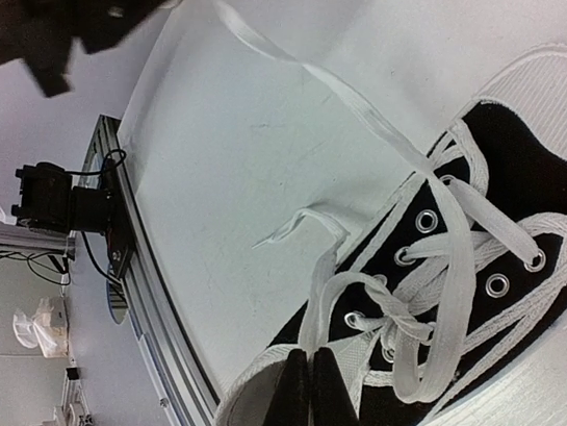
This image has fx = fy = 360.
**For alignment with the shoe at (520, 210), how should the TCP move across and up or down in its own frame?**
Right by 7.1 centimetres, up by 2.8 centimetres.

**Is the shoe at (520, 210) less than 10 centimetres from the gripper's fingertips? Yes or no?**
Yes.

